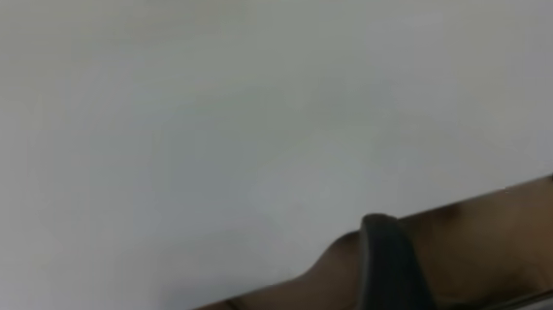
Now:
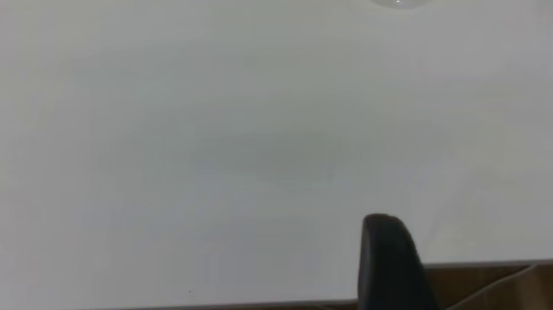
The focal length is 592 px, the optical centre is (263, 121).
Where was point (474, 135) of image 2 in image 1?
[373, 108]
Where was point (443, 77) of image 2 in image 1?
[338, 58]
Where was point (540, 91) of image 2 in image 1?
[423, 52]
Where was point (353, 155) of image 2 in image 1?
[272, 153]
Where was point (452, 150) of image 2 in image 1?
[356, 127]
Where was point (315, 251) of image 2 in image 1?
[258, 248]
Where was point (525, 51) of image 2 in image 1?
[405, 15]
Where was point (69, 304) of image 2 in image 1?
out of view
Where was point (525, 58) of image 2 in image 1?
[406, 22]
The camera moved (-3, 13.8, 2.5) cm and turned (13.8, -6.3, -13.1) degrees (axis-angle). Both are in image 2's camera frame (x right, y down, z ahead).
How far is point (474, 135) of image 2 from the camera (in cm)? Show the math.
Same point in image 1: (373, 108)
Lens distortion: small
With the camera's turn undone = (373, 108) rotated by (-13.8, 6.3, 13.1) degrees = (429, 288)
Disparity in y = 288 - 135 = 153 px
Pixels from centre = 288 - 121 = 167 px
Depth = (focal length × move down - pixels from centre × move ahead) / disparity = (592 × 13.8 - 167 × 2.5) / 153 = (8169.6 - 417.5) / 153 = 7752.1 / 153 = 50.7 cm
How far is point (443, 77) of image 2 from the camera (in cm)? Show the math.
Same point in image 1: (338, 58)
Lens distortion: small
With the camera's turn undone = (338, 58) rotated by (-13.8, 6.3, 13.1) degrees = (402, 227)
Disparity in y = 227 - 77 = 150 px
Pixels from centre = 227 - 121 = 106 px
Depth = (focal length × move down - pixels from centre × move ahead) / disparity = (592 × 13.8 - 106 × 2.5) / 150 = (8169.6 - 265) / 150 = 7904.6 / 150 = 52.7 cm
